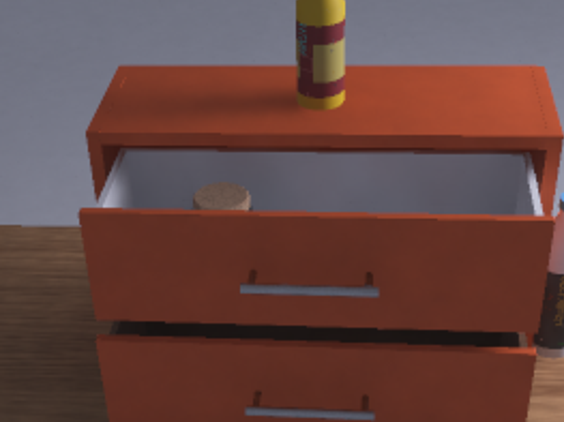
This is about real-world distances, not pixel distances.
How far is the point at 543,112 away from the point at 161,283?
0.471 metres

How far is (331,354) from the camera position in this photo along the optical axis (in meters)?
1.142

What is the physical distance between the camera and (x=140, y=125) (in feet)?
3.993

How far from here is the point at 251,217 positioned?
3.523 ft

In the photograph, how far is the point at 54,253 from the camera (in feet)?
5.256

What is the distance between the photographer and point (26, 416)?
1282mm

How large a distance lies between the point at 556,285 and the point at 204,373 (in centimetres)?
45.3

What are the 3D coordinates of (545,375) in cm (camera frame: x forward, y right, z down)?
(132.7, 33.4, 20.9)

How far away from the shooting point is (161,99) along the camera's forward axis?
50.15 inches

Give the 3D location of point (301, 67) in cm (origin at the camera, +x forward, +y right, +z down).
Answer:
(122.1, 2.1, -16.2)

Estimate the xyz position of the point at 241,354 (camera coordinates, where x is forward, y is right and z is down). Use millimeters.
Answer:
(1152, -45, 159)

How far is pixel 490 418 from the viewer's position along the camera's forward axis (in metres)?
1.170

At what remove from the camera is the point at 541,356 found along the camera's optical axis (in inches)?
53.55

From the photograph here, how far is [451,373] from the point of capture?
114.2cm

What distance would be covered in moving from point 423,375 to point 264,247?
0.760 ft
